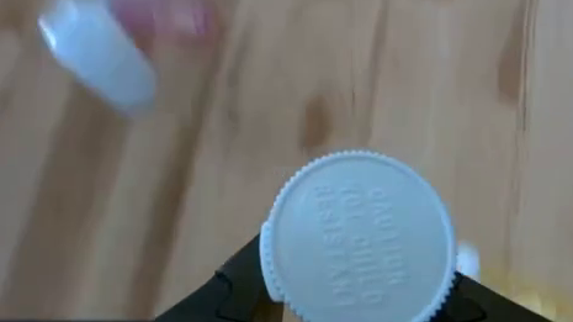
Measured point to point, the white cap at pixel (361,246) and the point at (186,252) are 17.6 cm apart.
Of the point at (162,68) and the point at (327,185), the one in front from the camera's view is the point at (327,185).
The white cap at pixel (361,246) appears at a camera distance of 5.7 cm.
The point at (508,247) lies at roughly 20.5 cm from the camera.
